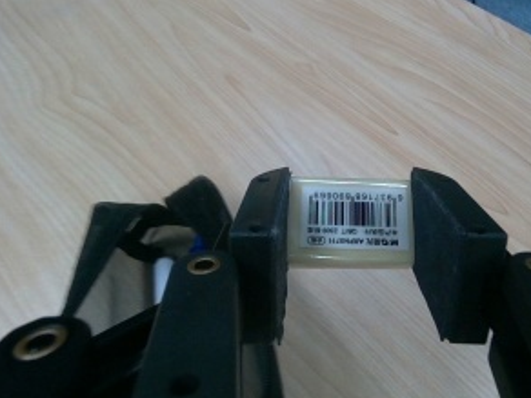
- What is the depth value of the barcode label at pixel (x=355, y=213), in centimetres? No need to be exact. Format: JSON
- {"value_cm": 10}
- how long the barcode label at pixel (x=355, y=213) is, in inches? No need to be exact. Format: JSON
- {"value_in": 1}
